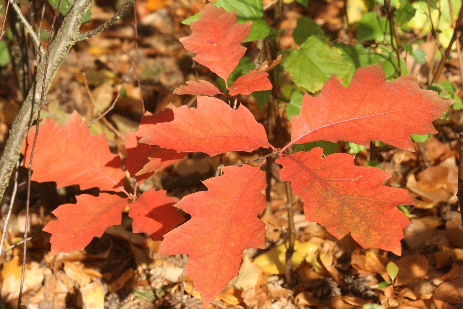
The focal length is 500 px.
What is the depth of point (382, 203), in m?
0.345
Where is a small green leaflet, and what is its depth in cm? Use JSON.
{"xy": [316, 64], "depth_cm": 47.5}
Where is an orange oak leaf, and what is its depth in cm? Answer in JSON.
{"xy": [369, 110], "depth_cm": 38.0}
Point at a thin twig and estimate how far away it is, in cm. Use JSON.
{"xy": [291, 235], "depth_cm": 49.8}
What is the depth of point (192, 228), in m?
0.355
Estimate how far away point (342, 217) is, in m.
0.344
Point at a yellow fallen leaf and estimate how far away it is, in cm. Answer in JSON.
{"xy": [279, 258], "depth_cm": 54.8}
